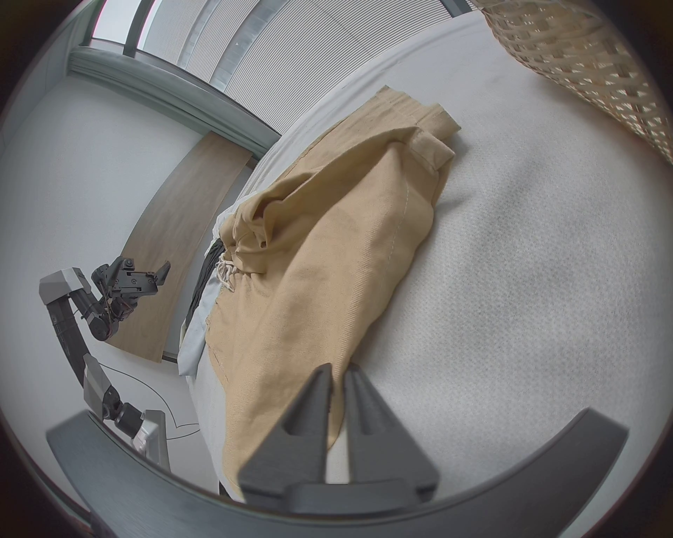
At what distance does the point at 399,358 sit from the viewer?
0.240ft

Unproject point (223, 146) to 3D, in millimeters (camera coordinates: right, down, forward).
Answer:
(-823, -900, 1034)

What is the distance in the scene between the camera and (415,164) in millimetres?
85

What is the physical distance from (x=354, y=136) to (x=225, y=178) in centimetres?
124.1

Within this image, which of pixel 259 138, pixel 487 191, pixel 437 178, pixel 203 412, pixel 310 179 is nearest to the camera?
pixel 487 191

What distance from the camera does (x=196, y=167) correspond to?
90.2 cm

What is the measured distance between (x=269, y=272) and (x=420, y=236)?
0.172m

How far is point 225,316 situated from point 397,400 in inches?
12.09

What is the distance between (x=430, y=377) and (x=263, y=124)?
4.875ft

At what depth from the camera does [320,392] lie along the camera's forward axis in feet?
0.206

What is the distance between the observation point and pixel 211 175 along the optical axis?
0.968 m

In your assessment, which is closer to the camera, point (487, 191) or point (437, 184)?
point (487, 191)

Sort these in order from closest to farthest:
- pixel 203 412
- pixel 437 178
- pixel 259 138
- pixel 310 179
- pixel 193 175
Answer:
pixel 437 178 → pixel 310 179 → pixel 203 412 → pixel 193 175 → pixel 259 138

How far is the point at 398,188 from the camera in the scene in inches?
3.05

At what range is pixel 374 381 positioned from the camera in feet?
0.254

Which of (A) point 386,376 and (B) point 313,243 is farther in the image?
(B) point 313,243

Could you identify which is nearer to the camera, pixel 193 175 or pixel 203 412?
pixel 203 412

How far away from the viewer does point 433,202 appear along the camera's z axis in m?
0.086

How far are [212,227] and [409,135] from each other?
118.2 cm

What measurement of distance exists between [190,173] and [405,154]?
1355mm

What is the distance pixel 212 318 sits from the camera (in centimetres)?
31.2

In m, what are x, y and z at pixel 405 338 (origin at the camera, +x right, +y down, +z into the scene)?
(0.031, 0.030, 0.075)

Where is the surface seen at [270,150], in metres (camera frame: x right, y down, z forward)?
(-0.430, -0.788, 1.023)
